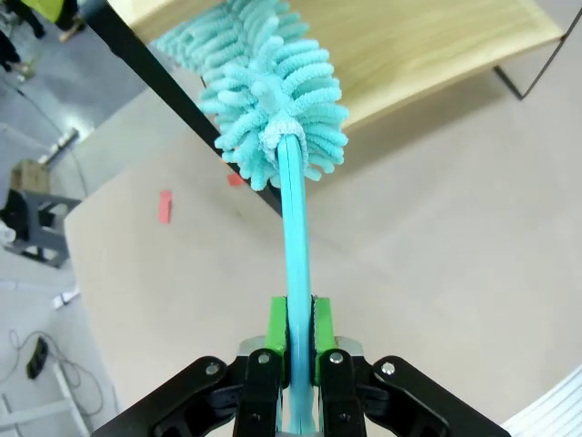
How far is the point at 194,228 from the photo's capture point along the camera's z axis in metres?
0.45

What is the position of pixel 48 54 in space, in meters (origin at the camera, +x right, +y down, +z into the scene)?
(-2.209, -1.518, 2.060)

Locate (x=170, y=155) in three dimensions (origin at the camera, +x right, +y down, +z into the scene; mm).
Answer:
(-195, -107, 482)

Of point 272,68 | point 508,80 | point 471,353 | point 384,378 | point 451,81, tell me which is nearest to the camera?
point 384,378

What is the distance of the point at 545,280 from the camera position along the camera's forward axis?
1.135 feet

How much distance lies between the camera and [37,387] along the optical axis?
1422mm

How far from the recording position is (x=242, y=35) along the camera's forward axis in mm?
134

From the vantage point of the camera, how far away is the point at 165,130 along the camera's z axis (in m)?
1.56

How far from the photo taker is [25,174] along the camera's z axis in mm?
1494

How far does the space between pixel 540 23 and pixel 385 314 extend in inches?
15.82

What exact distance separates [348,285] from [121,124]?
5.782ft

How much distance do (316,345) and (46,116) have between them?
2653mm

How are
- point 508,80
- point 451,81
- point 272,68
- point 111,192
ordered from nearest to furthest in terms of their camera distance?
point 272,68
point 451,81
point 508,80
point 111,192

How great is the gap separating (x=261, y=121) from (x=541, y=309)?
0.43m

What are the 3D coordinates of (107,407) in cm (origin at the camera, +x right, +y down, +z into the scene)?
(-96.6, 94.1, 131.5)

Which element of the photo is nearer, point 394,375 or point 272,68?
point 394,375

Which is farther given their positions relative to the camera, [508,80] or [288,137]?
[508,80]

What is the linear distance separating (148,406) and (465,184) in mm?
422

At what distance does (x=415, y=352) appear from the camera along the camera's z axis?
366 millimetres

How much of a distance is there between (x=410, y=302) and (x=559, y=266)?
0.23 m

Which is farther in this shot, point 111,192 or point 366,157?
point 111,192

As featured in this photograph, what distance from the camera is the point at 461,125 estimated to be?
1.335ft

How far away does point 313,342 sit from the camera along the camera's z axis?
0.12 metres
